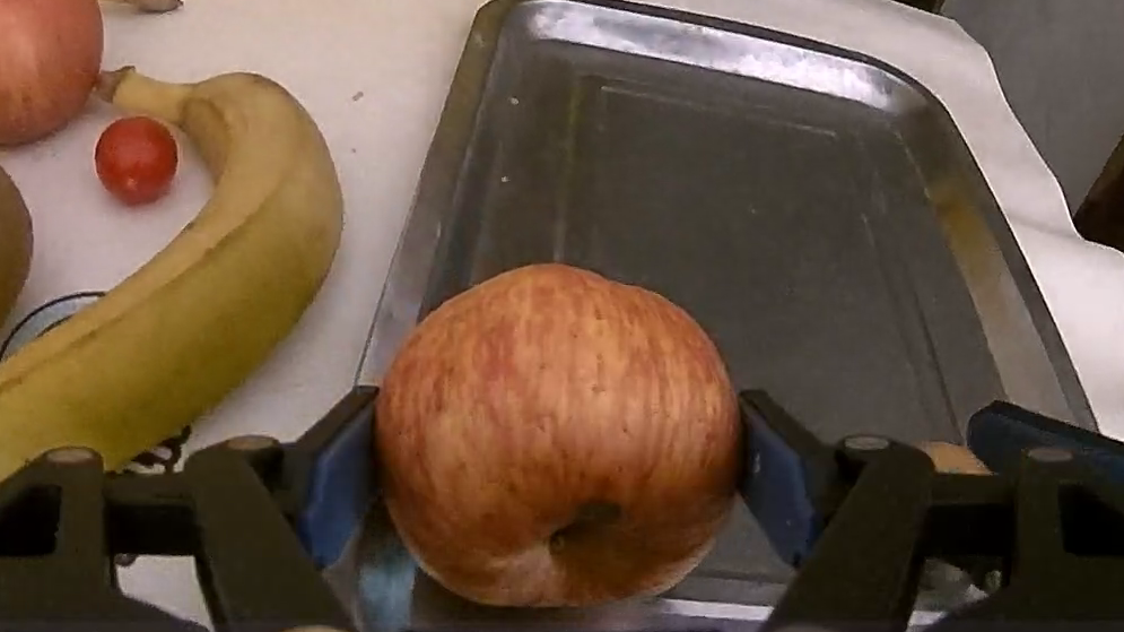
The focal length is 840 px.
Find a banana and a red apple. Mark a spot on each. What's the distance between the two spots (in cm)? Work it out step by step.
Banana: pixel (114, 379), depth ≈ 15.7 cm
Red apple: pixel (554, 420), depth ≈ 11.4 cm
Offset in the image plane ≈ 9.4 cm
Depth offset = 15.7 - 11.4 = 4.3 cm
Distance = √(offset in the image plane² + depth offset²) = √(9.4² + 4.3²) = 10.3 cm
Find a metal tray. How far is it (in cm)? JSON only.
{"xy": [786, 185], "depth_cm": 30.3}
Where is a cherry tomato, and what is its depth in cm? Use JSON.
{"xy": [133, 155], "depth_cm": 21.3}
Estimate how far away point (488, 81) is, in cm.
31.1
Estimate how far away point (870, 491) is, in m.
0.08
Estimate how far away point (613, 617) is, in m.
0.15
